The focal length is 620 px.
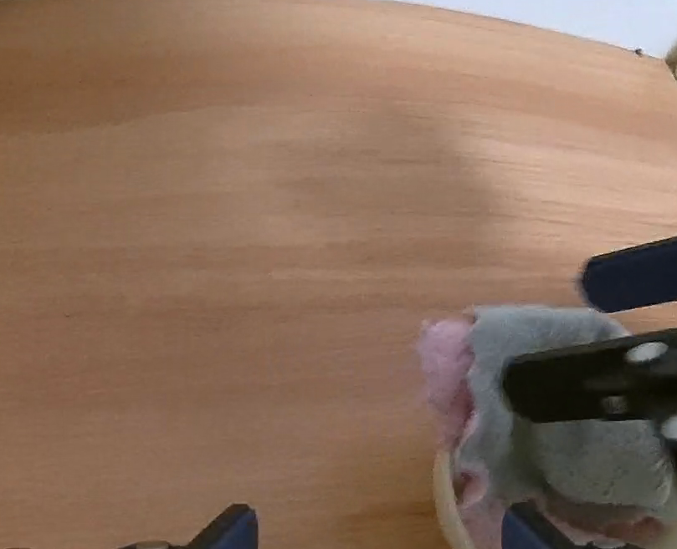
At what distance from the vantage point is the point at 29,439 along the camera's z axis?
223 millimetres

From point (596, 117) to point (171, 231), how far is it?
328 millimetres

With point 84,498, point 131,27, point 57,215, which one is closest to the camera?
point 84,498

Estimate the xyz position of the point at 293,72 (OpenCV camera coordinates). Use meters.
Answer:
(-0.029, -0.127, 0.380)

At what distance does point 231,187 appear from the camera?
31.7cm

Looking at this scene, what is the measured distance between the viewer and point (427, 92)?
0.40 meters

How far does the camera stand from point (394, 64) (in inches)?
16.18

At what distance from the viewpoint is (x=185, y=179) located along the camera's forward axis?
0.31m

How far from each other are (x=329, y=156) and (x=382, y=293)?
3.51 inches

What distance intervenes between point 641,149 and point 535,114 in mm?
97

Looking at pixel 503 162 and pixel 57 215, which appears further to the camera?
pixel 503 162

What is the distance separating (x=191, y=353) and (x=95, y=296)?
2.01 inches

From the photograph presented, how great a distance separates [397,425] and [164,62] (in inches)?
9.91

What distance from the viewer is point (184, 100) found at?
343mm

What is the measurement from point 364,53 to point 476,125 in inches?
3.53

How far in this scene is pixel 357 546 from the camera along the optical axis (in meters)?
0.23

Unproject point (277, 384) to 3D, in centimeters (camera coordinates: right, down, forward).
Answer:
(-2.6, 4.6, 26.4)

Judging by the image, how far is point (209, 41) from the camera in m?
0.38

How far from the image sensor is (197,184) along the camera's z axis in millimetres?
312

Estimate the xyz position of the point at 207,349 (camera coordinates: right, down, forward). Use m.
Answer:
(-0.056, 0.031, 0.265)

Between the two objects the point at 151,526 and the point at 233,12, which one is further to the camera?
the point at 233,12

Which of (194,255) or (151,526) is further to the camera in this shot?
(194,255)

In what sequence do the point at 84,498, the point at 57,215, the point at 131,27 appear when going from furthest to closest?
the point at 131,27
the point at 57,215
the point at 84,498
